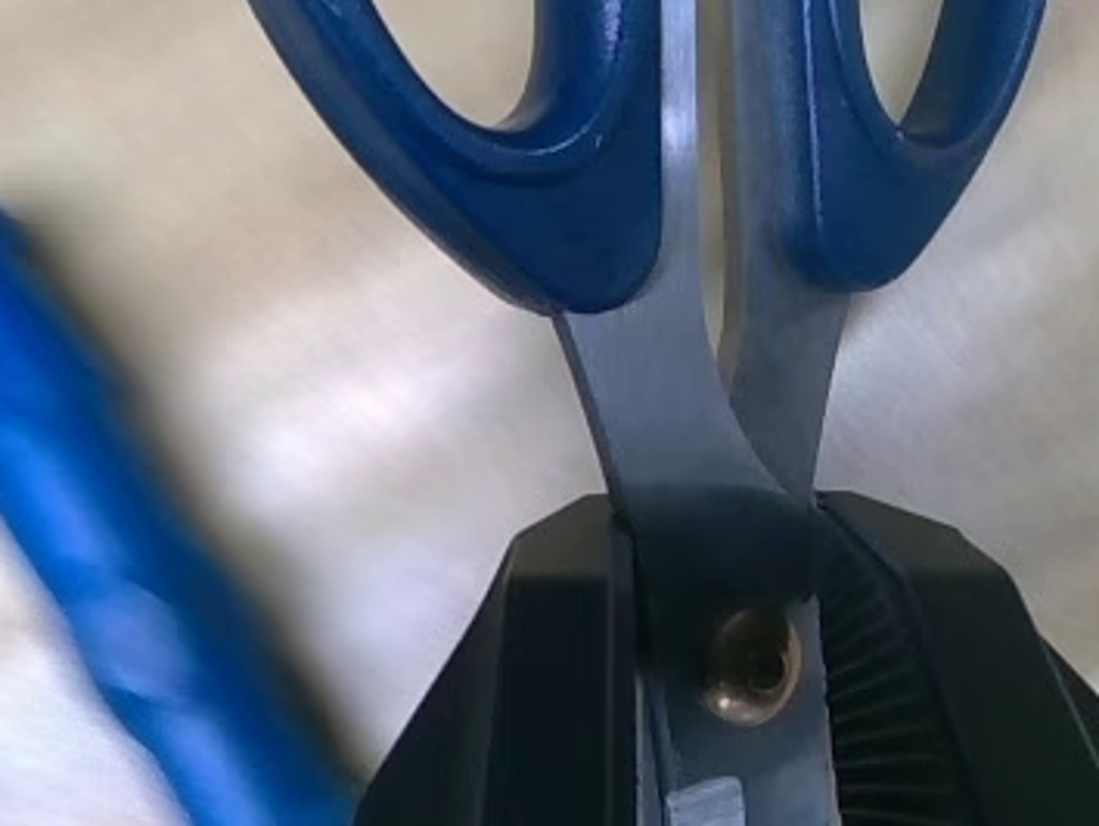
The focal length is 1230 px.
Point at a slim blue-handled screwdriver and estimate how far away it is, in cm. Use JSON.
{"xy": [97, 541], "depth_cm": 12.9}
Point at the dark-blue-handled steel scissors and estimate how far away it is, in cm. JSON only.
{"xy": [703, 203], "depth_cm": 9.6}
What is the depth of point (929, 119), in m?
0.100
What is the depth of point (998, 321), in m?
0.135
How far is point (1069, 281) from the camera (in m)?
0.134
